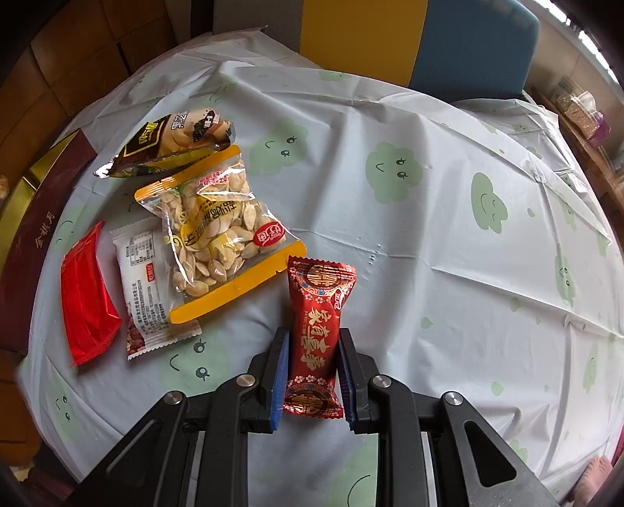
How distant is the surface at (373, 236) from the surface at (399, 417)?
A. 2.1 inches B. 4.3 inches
B
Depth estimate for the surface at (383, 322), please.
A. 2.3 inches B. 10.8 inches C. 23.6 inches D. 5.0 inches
D
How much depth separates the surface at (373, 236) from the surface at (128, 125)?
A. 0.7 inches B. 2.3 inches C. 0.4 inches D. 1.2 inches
B
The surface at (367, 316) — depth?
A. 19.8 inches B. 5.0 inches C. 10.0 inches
B
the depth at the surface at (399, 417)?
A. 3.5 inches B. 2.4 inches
B
